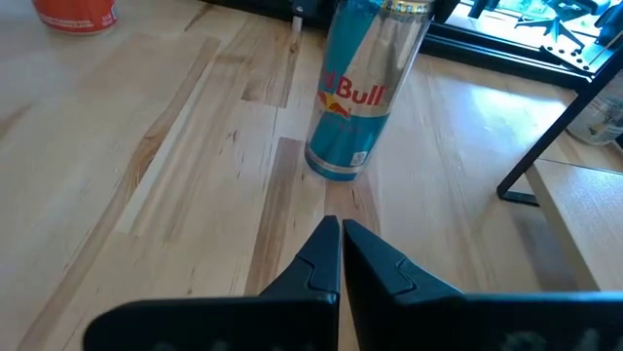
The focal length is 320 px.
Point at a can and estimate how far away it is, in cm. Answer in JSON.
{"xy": [380, 27], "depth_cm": 16.3}
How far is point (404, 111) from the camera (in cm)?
33.9
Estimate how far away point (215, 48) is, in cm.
34.4
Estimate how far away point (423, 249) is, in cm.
23.3
